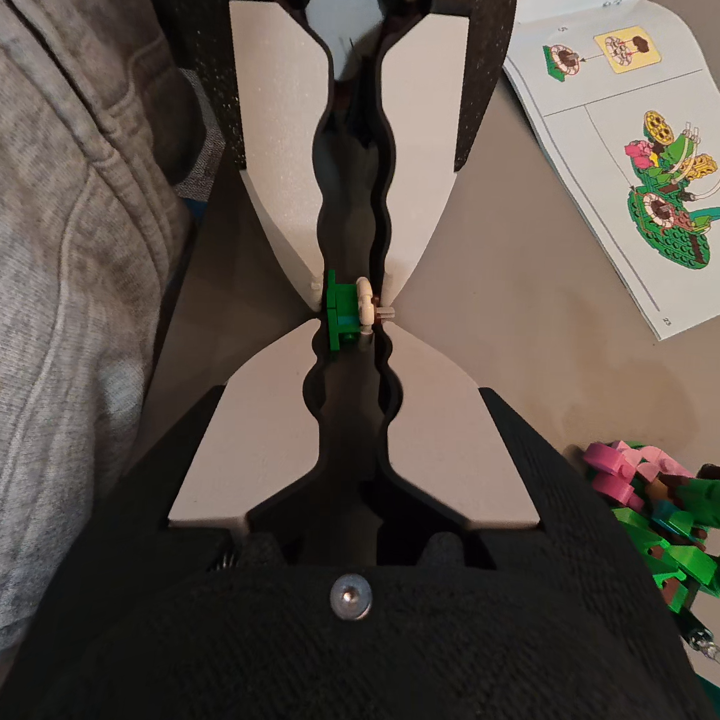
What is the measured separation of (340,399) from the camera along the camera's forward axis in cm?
14.7

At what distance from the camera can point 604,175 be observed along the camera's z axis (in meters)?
0.189

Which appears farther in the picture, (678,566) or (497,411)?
(678,566)

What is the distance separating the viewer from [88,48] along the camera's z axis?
87 millimetres

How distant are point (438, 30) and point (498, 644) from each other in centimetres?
14.1

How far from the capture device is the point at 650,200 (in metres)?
0.188

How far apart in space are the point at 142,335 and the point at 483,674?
13.0cm

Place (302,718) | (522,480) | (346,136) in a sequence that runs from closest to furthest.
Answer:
1. (302,718)
2. (522,480)
3. (346,136)

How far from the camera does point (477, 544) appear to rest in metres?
0.064

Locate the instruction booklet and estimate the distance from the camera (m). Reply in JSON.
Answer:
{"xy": [649, 161], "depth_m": 0.194}

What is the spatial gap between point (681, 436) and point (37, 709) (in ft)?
0.698

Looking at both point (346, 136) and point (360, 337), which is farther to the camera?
point (346, 136)

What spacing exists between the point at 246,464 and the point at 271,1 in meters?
0.119

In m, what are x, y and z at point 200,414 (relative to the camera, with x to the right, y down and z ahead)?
(-0.039, 0.013, 0.086)

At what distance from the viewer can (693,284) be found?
0.586 ft

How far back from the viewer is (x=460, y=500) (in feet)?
0.223

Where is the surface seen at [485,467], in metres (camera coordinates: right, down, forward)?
(0.025, 0.022, 0.074)

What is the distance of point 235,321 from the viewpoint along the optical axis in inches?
5.86
